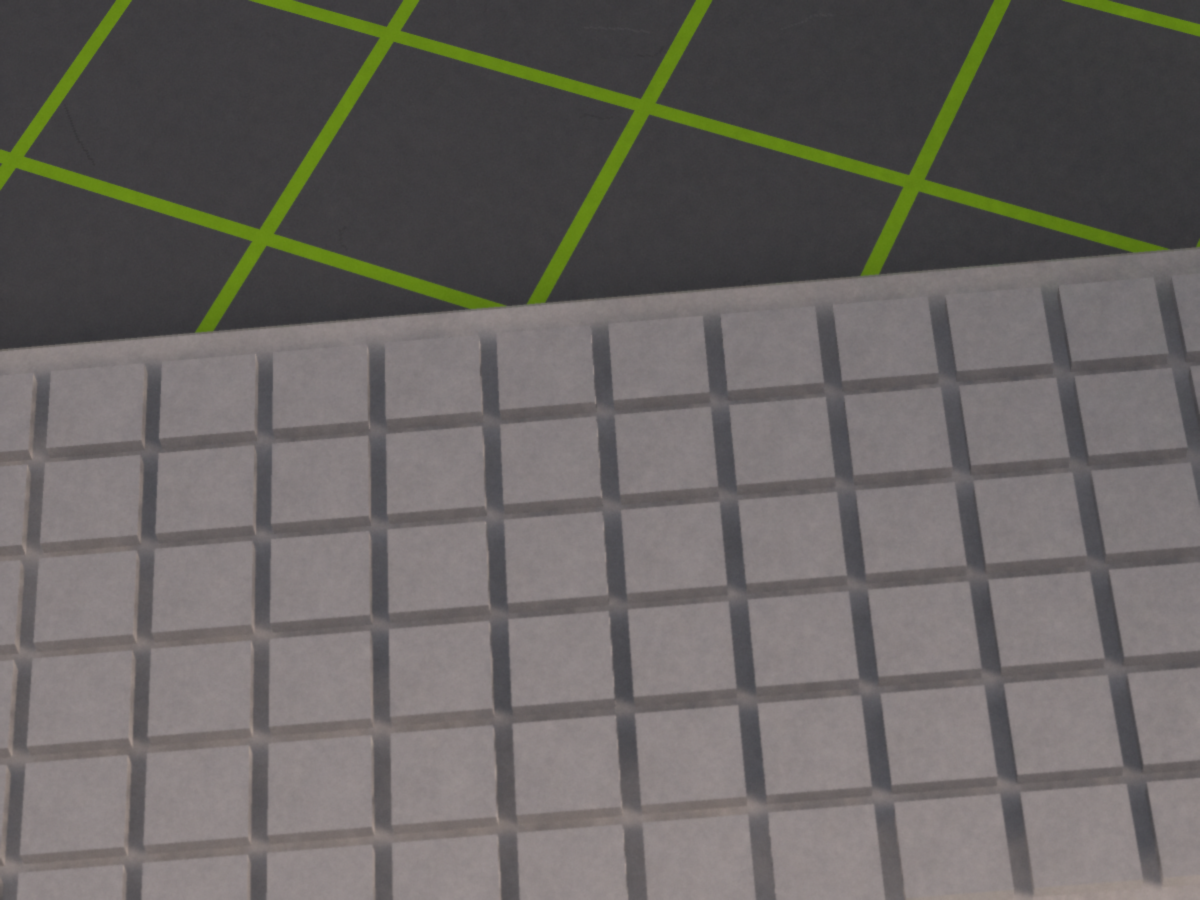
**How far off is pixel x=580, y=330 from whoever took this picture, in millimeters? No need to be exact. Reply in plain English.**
Roughly 511 millimeters from the viewpoint.

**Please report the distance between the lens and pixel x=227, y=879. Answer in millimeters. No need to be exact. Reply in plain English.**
Its depth is about 456 millimeters.

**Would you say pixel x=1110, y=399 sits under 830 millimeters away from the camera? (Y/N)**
Y

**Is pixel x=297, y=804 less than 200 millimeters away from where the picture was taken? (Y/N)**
N

